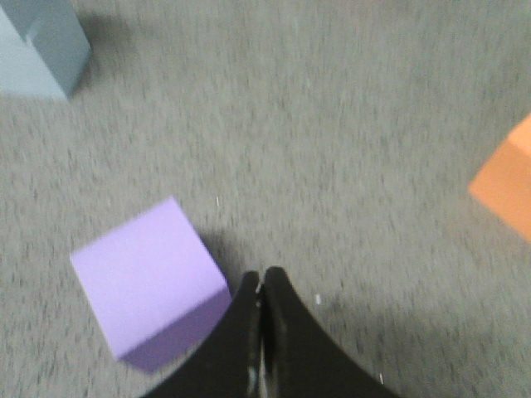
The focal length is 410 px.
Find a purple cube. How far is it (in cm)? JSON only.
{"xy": [155, 288], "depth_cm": 20.5}
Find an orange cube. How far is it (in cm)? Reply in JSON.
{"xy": [500, 186], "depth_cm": 27.0}
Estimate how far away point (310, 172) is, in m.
0.30
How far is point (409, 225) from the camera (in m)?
0.28
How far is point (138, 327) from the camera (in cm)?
19.6
